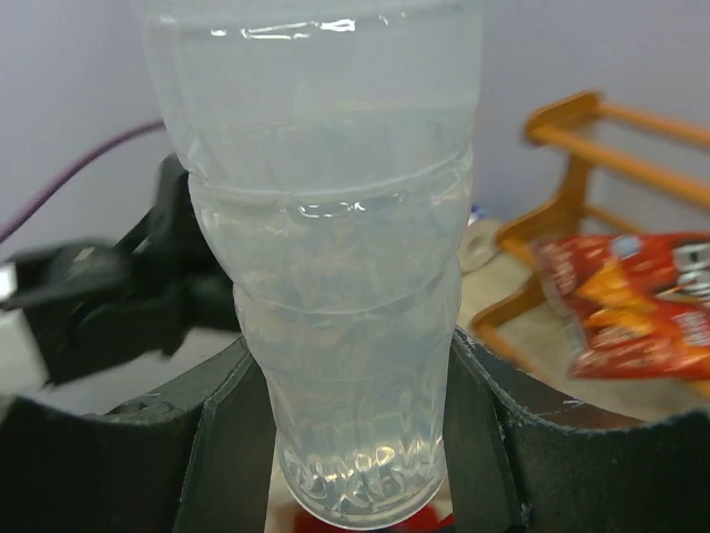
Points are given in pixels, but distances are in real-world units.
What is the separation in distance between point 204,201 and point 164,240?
7.57 inches

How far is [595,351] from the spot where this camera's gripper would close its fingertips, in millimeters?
311

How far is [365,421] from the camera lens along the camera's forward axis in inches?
4.42

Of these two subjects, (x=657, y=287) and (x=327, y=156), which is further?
(x=657, y=287)

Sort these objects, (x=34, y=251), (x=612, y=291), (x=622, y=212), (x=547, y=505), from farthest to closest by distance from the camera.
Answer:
(x=622, y=212) > (x=612, y=291) > (x=34, y=251) > (x=547, y=505)

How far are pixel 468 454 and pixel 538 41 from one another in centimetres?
60.1

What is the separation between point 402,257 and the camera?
0.090 meters

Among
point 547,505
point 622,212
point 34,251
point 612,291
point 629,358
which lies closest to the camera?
point 547,505

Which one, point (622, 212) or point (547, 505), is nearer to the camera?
point (547, 505)

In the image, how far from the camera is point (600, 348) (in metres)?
0.379

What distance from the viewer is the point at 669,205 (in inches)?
19.36

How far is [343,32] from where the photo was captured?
68 millimetres

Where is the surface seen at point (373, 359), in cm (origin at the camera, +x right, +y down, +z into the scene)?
(0.2, 2.0, 10.1)

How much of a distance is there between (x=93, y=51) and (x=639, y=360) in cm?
58.2

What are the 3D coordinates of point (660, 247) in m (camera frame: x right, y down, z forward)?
(0.297, -0.026, 0.431)

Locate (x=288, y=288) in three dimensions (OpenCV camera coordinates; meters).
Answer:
(-0.015, 0.003, 0.090)

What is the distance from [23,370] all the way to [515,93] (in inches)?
25.28

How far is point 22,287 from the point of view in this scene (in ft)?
0.754

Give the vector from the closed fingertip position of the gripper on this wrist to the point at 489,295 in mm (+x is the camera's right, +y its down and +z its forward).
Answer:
(203, 18, 551)

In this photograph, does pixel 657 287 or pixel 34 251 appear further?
pixel 657 287

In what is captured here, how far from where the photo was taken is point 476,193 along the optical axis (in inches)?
31.81

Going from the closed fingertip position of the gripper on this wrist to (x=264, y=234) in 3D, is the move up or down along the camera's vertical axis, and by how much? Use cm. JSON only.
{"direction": "up", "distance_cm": 2.5}

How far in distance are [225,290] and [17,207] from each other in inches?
13.11

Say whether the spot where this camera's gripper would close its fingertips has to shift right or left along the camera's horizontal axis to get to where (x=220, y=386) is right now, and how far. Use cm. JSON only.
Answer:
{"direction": "left", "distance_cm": 2.7}

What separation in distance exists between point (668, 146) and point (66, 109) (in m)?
0.616

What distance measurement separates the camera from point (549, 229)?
57.8 centimetres

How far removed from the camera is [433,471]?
12.9cm
